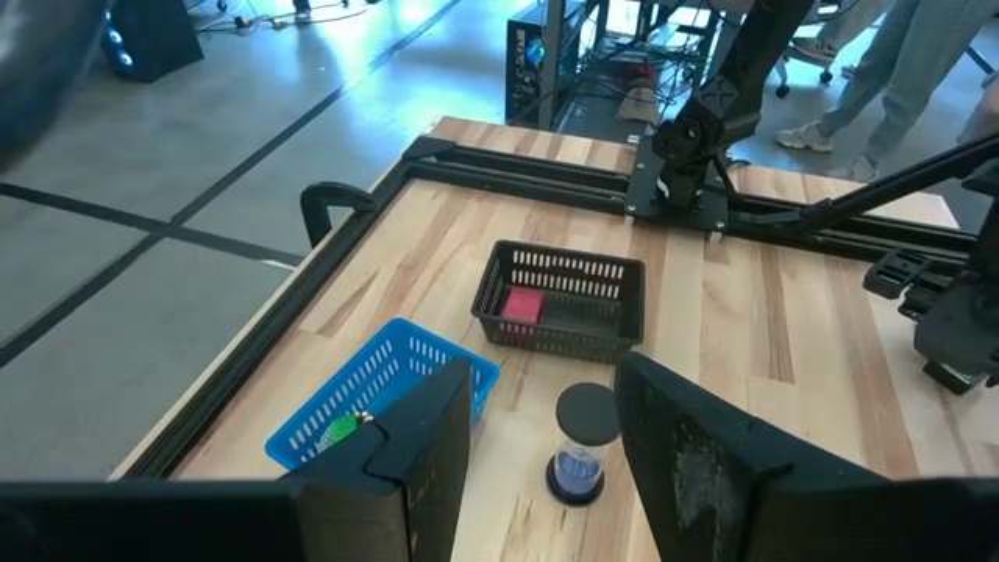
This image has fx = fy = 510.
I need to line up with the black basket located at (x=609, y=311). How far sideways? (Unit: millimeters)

right 100

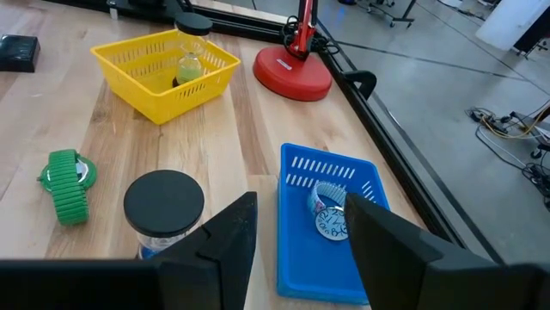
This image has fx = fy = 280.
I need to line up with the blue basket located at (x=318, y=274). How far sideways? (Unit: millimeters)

right 30

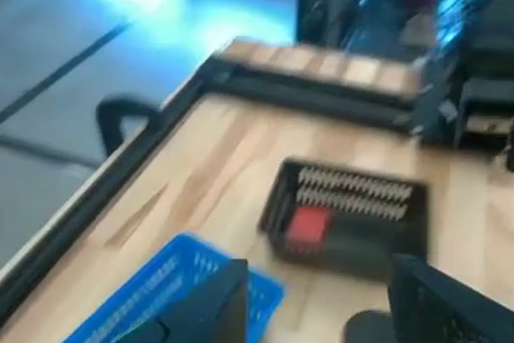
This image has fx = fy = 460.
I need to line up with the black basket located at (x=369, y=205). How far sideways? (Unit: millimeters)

right 83

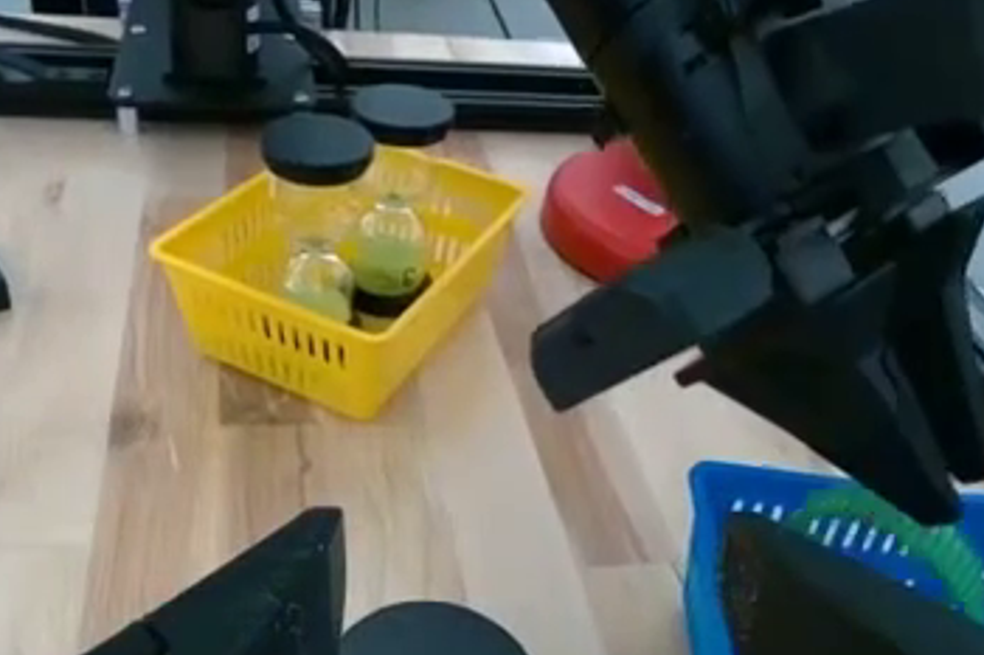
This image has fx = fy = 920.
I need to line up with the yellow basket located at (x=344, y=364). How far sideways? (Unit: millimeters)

left 53

